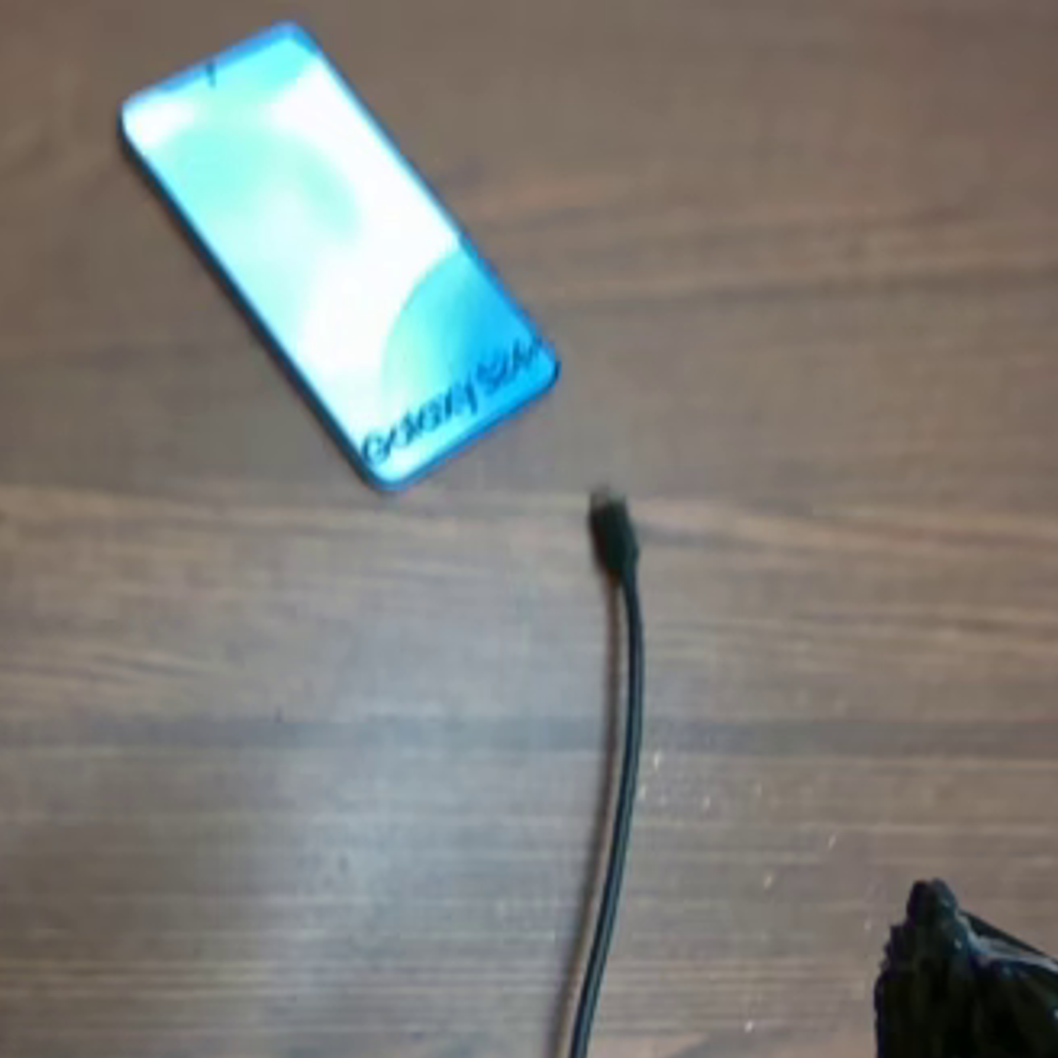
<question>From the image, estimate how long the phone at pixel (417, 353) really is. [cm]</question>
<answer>15.8</answer>
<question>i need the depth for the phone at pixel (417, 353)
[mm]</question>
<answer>336</answer>
